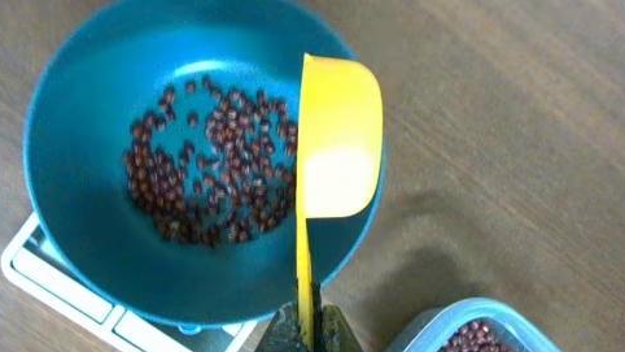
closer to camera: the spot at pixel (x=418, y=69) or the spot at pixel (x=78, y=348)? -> the spot at pixel (x=78, y=348)
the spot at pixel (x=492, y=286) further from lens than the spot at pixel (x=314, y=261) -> yes
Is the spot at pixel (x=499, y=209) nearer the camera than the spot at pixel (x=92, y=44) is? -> no
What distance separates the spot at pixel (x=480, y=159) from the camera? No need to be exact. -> 34 cm
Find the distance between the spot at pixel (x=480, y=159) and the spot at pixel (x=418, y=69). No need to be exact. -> 9 cm
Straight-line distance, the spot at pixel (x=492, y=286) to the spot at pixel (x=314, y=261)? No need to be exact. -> 19 cm
